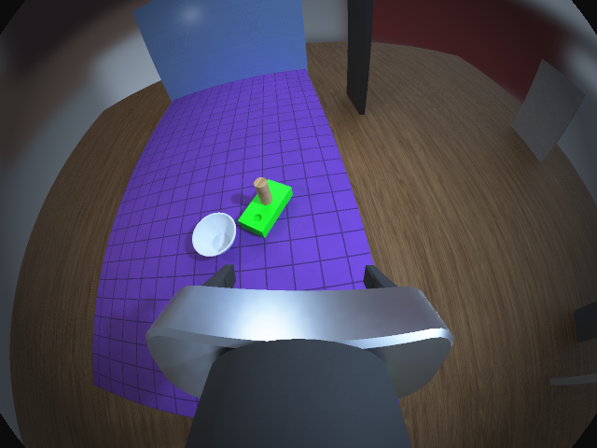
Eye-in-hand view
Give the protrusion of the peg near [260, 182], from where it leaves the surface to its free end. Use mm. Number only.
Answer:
56
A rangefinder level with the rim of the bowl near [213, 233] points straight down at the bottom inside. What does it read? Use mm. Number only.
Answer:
39
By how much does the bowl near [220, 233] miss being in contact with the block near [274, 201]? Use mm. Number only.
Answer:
11
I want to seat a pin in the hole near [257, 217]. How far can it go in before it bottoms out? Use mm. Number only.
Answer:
7
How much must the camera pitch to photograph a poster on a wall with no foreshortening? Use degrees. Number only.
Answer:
60
